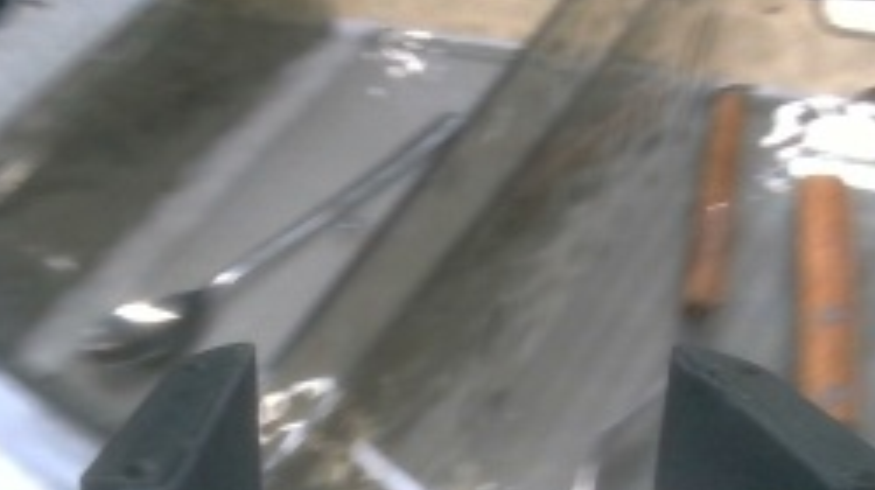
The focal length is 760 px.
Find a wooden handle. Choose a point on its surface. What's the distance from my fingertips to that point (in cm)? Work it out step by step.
Where the fingertips would meet: at (451, 391), depth ≈ 11.2 cm
Wooden handle: at (827, 320), depth ≈ 23.1 cm
Forward = object depth - fingertip depth = 23.1 - 11.2 = 11.9 cm
Right of the fingertips ≈ 12.5 cm
Down from the fingertips ≈ -1.5 cm
Distance = √(forward² + right² + down²) = √(11.9² + 12.5² + (-1.5)²) = 17.3 cm
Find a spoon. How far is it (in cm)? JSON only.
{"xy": [148, 330], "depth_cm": 30.7}
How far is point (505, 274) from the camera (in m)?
0.225
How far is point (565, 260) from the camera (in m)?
0.253
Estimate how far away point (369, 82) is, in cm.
37.8
